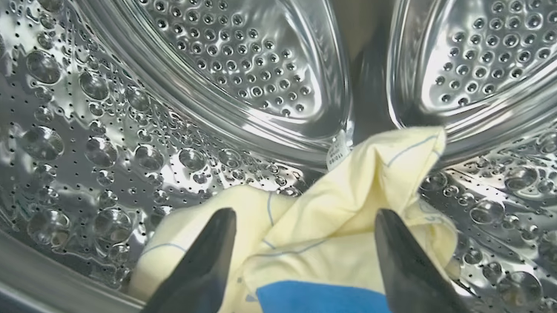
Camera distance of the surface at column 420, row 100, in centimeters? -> 31.7
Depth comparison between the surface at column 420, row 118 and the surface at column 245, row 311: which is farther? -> surface at column 420, row 118
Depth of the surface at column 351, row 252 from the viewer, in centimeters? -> 15.7
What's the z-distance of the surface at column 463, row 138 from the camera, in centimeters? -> 31.4
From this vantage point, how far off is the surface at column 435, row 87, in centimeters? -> 31.2
